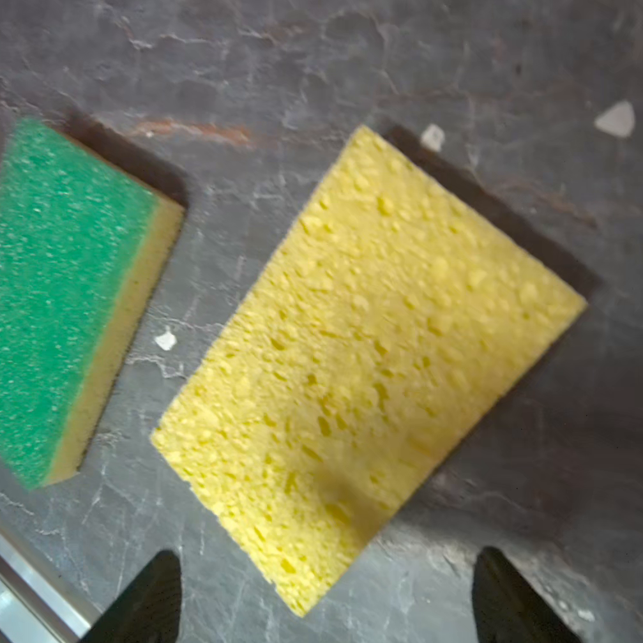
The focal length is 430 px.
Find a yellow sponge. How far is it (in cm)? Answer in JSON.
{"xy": [398, 315], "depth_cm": 12.3}
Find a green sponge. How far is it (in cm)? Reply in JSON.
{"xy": [79, 233], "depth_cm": 15.4}
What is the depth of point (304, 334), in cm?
13.3
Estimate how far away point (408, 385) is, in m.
0.123
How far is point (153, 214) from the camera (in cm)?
14.9
